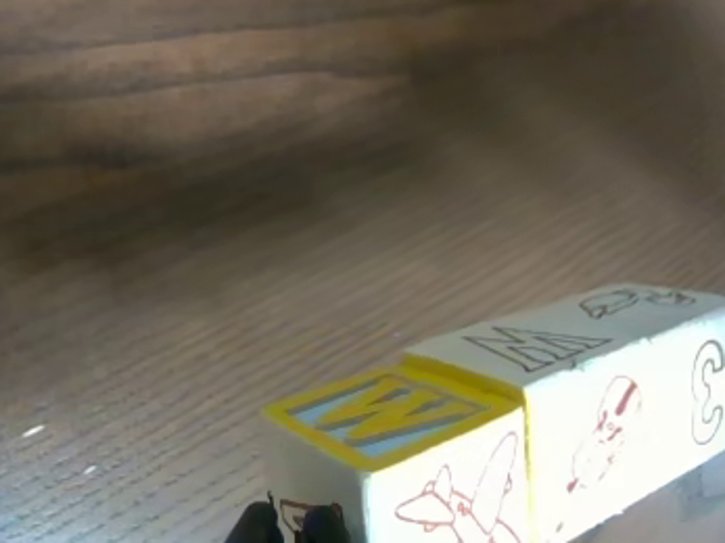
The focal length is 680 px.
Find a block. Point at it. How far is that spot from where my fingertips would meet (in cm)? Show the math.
Where the fingertips would meet: pixel (286, 540), depth ≈ 9.5 cm
Block: pixel (619, 360), depth ≈ 10.6 cm
Forward = object depth - fingertip depth = 10.6 - 9.5 = 1.1 cm
Right of the fingertips ≈ 5.2 cm
Down from the fingertips ≈ -2.4 cm
Straight-line distance = sqrt(forward^2 + right^2 + down^2) = sqrt(1.1^2 + 5.2^2 + (-2.4)^2) = 5.8 cm
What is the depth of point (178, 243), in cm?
19.3
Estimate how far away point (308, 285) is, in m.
0.212
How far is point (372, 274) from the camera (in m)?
0.225
